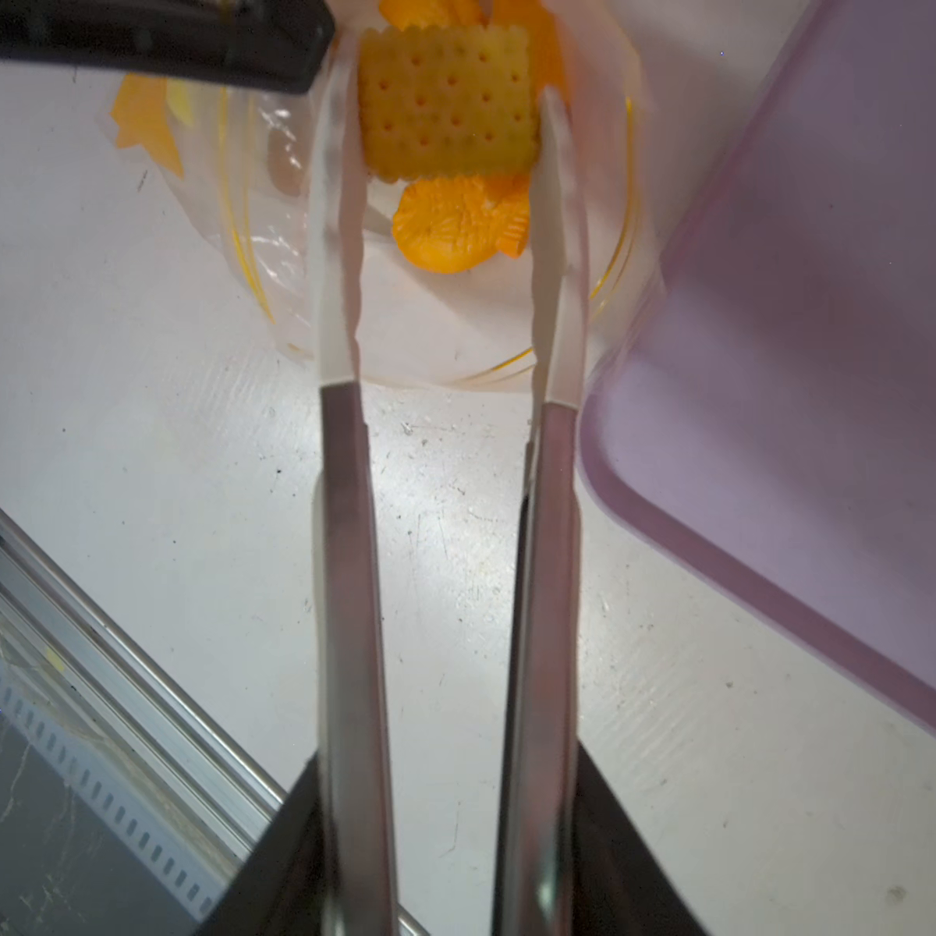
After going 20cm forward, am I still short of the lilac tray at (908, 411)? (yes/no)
no
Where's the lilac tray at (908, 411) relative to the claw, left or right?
right
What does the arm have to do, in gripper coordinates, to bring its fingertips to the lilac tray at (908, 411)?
14.2cm to the right, then 2.9cm up, then 9.4cm forward
